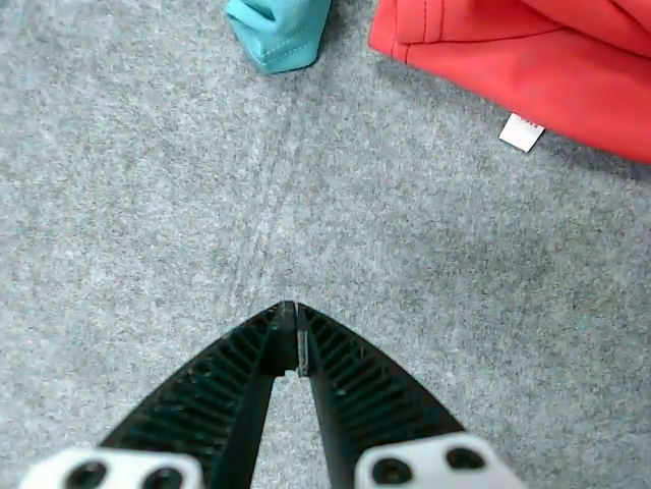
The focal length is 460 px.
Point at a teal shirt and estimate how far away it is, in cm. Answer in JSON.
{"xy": [276, 32], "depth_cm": 18.1}
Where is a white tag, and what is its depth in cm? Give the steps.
Position in the image: (521, 131)
Opposite edges: (505, 125), (536, 140)
Apparent size = sqrt((536 - 505)**2 + (140 - 125)**2) = 34 px
Actual size ~ 1.5 cm
Distance from the camera = focal length * actual size / apparent size = 460 * 1.5 / 34 = 20.3 cm
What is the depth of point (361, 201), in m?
0.208
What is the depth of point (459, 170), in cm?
20.5
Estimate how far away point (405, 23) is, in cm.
17.6
